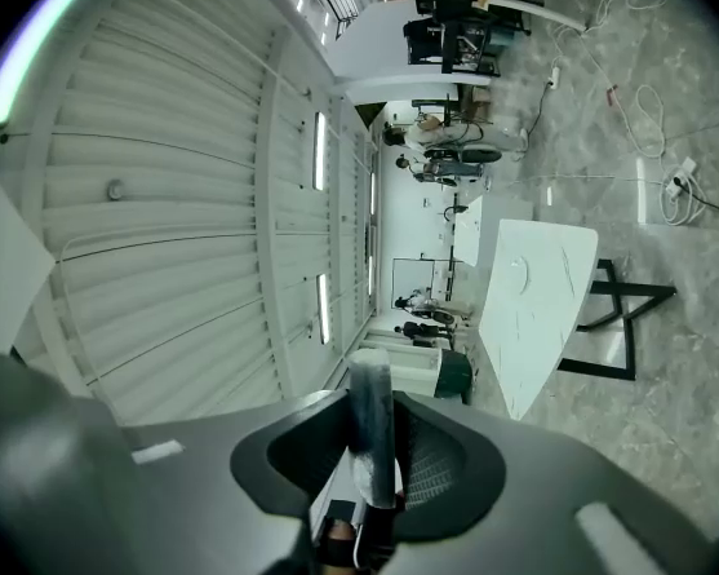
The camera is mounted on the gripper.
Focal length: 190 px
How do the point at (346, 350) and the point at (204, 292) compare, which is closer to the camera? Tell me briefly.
The point at (204, 292), I think.
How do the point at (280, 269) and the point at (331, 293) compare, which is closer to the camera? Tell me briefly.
The point at (280, 269), I think.
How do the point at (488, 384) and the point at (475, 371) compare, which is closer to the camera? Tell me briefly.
The point at (488, 384), I think.
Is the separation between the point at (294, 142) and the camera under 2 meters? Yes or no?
no
